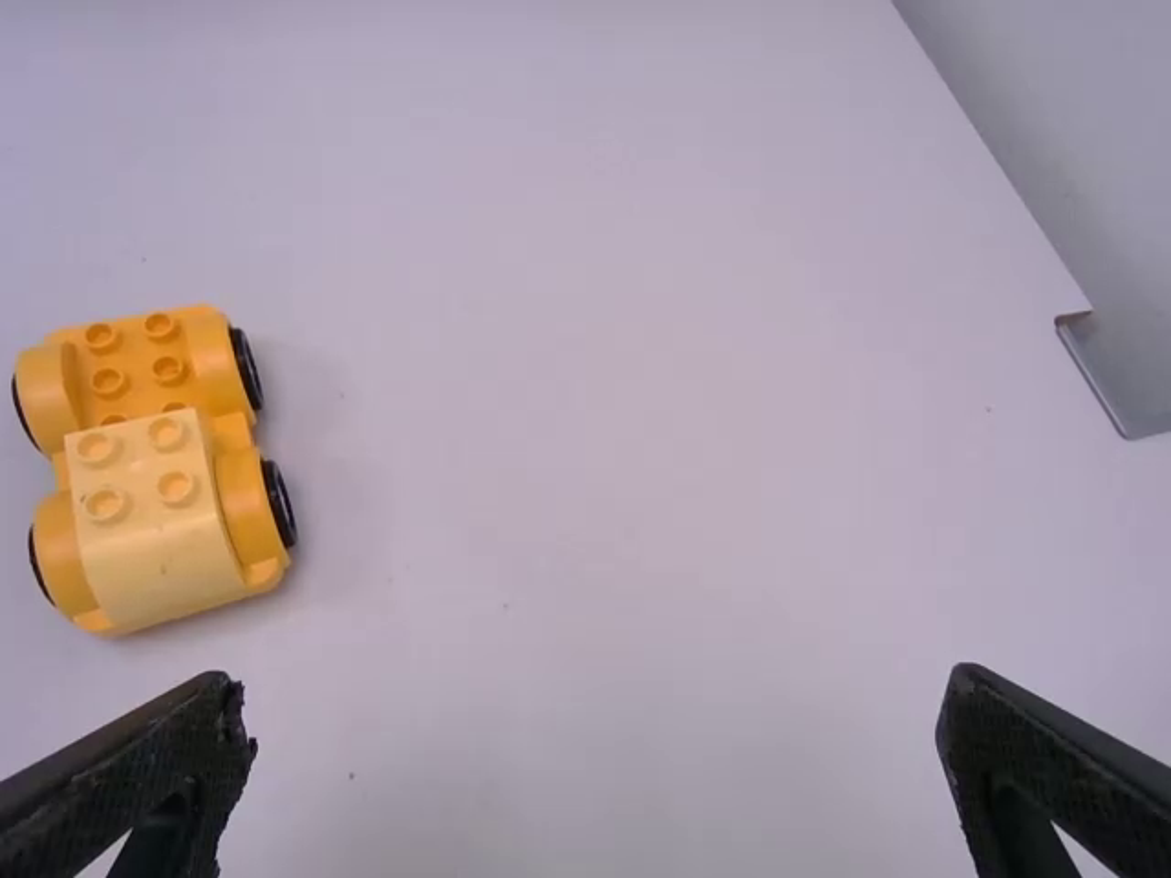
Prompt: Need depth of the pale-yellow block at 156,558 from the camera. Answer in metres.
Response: 0.177 metres.

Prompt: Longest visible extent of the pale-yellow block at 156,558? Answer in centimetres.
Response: 5.2 centimetres.

